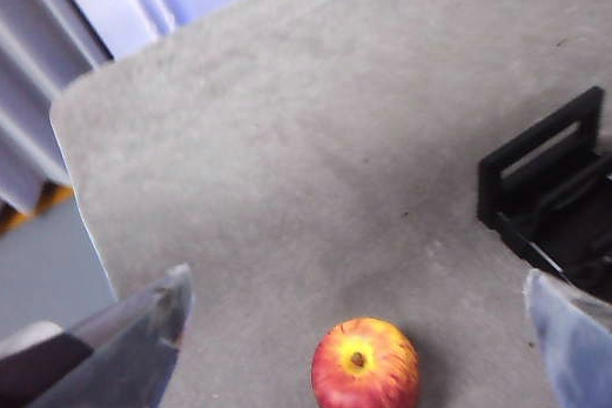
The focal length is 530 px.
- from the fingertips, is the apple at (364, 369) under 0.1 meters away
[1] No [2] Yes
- [1] No
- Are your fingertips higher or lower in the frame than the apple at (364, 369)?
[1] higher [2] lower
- [1] higher
